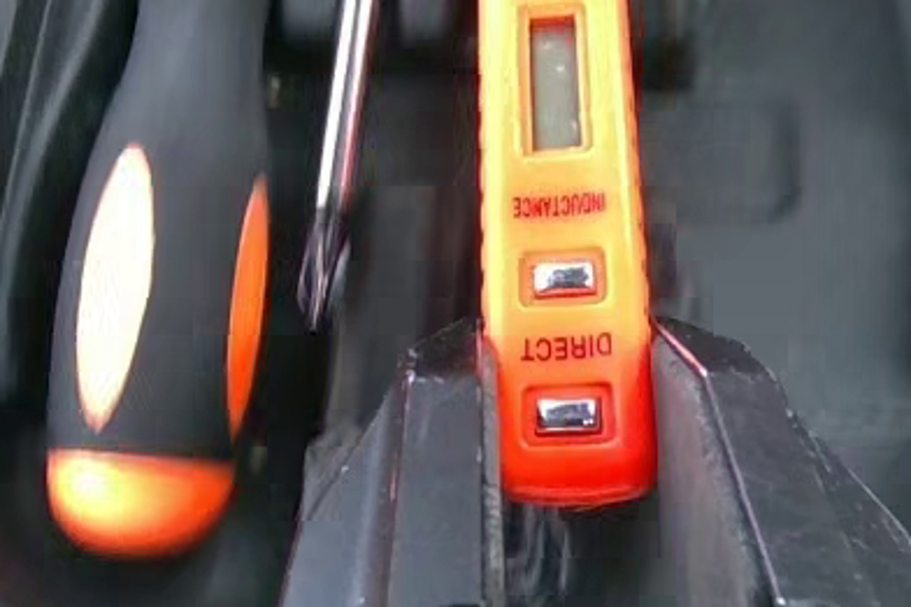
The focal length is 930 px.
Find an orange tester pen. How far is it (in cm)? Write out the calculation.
Pixel: (551, 136)
Edge pixels: (483, 126), (634, 120)
Size in the image = √((634 - 483)² + (126 - 120)²) = 151 px
True size ≈ 1.7 cm
Distance from the camera = focal length × true size / size in the image = 930 × 1.7 / 151 = 10.5 cm
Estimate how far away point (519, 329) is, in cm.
9.4
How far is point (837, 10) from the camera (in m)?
0.13
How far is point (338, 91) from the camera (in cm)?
11.8
